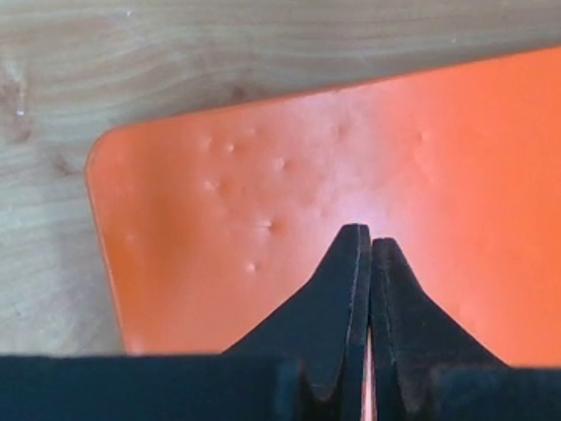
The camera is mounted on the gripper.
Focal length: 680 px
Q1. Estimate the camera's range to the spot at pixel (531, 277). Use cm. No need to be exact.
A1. It's 25 cm away.

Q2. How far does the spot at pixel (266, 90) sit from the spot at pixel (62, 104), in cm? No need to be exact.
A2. It comes to 8 cm.

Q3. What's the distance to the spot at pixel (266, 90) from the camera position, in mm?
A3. The depth is 303 mm.

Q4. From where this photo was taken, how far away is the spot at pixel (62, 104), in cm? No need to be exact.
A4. It's roughly 29 cm from the lens.

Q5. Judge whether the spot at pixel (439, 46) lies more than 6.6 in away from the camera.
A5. yes

